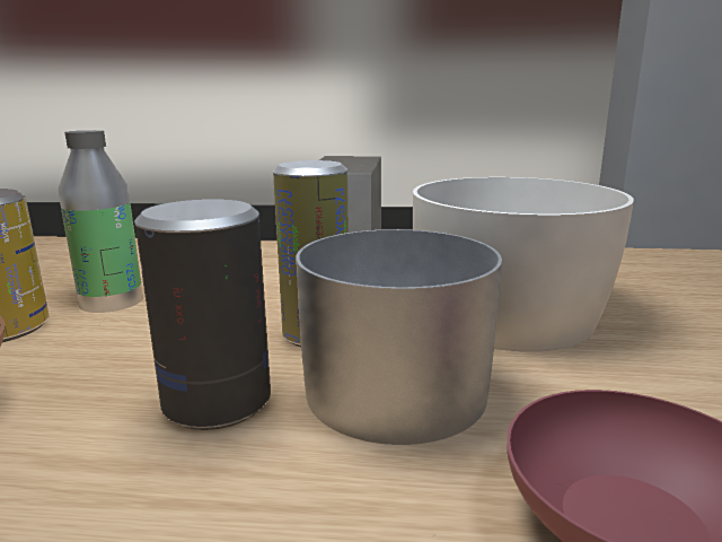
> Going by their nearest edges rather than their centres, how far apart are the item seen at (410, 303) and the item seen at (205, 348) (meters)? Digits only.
0.019
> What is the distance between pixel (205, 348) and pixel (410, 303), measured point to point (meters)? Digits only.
0.113
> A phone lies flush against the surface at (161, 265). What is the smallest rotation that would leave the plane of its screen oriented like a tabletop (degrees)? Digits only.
90
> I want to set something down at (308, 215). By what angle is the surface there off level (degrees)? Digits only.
90
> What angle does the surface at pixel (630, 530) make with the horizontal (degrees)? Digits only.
0
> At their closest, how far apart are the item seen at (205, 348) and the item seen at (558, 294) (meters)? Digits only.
0.138
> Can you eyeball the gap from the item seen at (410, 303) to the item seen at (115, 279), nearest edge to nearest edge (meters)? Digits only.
0.213
